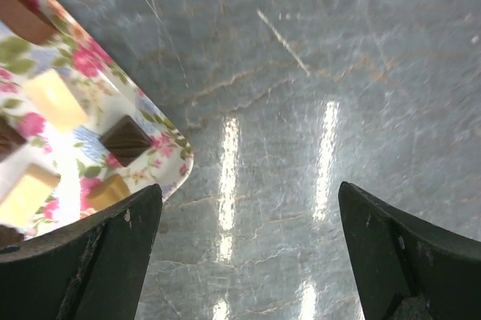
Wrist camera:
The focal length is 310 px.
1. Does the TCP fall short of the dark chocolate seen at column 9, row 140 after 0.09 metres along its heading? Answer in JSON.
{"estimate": false}
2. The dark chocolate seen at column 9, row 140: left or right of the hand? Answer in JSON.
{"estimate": "left"}
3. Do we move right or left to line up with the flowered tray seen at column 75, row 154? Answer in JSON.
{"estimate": "left"}
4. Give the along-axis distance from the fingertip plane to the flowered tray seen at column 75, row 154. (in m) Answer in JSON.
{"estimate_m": 0.050}
